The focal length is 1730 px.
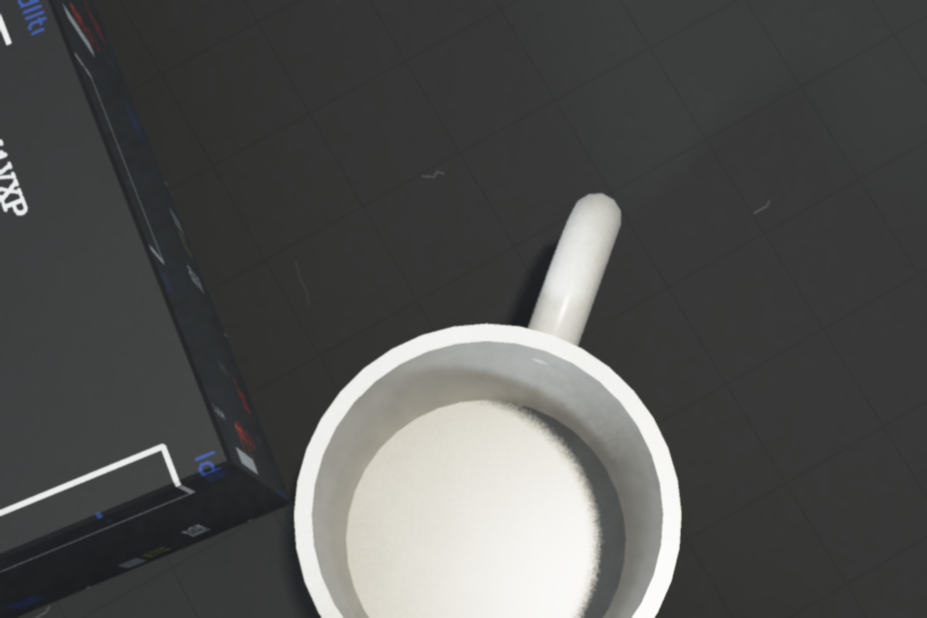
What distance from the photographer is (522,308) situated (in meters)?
0.396

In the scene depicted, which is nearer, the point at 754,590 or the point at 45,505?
the point at 45,505

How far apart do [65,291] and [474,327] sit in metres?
0.072

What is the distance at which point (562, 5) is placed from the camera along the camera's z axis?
40.9 cm

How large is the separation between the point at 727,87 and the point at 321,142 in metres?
0.096

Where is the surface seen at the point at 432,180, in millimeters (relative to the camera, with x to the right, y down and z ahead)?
(-7, -30, 402)

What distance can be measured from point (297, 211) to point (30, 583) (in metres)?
0.109

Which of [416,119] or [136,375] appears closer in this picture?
[136,375]

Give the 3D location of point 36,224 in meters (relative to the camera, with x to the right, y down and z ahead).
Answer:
(-0.075, -0.015, 0.303)

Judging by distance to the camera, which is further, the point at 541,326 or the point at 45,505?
the point at 541,326

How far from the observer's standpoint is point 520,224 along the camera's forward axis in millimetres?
400

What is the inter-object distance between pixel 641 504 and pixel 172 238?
110mm

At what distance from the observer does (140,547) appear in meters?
0.353

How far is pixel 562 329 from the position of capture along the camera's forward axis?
32.0cm

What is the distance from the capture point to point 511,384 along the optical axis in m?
0.361

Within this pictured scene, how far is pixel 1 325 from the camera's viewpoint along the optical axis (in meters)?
0.299

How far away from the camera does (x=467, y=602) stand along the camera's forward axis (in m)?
0.380
